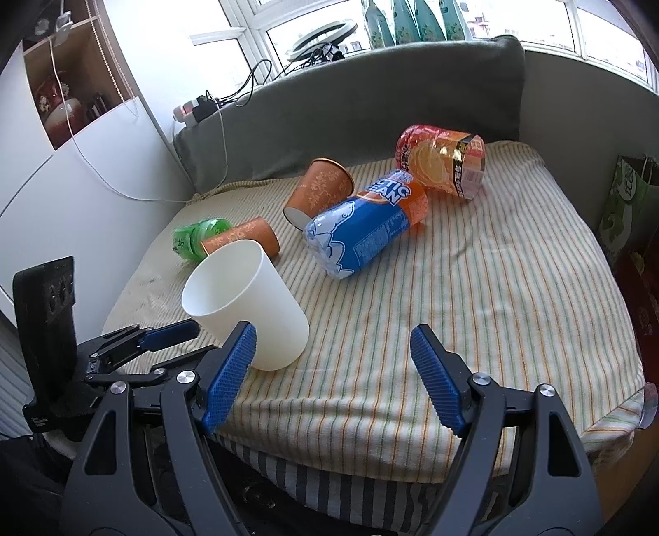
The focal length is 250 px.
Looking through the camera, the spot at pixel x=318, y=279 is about 27 cm away.
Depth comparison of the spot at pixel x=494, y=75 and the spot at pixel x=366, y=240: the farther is the spot at pixel x=494, y=75.
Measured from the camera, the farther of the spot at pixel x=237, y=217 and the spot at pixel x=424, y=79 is the spot at pixel x=237, y=217.
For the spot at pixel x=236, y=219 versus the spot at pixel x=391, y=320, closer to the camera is the spot at pixel x=391, y=320.
